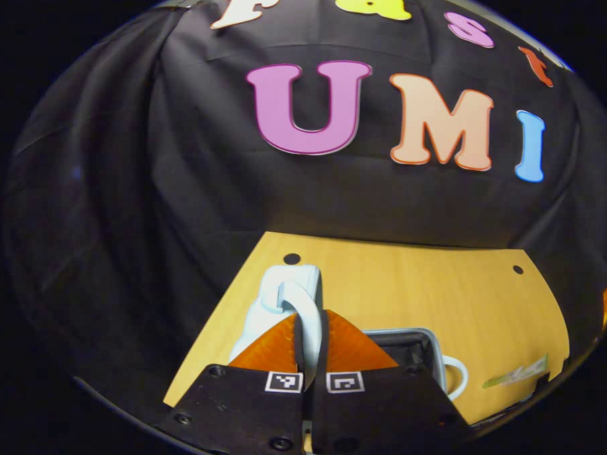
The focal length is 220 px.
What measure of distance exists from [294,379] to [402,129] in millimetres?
562

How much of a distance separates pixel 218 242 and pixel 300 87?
0.683 metres

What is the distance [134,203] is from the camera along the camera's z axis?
54.2 centimetres

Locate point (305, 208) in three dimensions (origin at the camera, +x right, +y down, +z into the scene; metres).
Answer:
(0.006, -0.067, 0.667)

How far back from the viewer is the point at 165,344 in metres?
0.620

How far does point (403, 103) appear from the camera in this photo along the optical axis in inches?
15.54

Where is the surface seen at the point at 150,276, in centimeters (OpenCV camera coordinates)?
(-56.0, 20.0, 61.9)

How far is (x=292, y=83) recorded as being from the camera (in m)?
0.433

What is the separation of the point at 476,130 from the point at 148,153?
1.008 metres

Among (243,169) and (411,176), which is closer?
(411,176)

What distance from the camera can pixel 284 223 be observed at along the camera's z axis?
2.372 feet

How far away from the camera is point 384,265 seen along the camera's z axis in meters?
0.579

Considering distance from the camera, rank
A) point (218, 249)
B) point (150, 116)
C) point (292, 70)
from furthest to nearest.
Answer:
1. point (218, 249)
2. point (150, 116)
3. point (292, 70)

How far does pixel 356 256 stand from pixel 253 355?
0.568 m

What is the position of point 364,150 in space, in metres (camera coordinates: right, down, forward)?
(0.154, -0.223, 0.503)

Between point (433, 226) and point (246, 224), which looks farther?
point (246, 224)

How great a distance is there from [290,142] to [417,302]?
57.1 cm

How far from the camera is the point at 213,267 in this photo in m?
0.884

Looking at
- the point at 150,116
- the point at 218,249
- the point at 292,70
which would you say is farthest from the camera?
the point at 218,249

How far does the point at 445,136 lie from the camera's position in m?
0.410

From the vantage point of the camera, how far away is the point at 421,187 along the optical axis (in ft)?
1.687

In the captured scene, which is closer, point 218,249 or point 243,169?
point 243,169

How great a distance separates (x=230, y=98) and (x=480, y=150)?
716mm
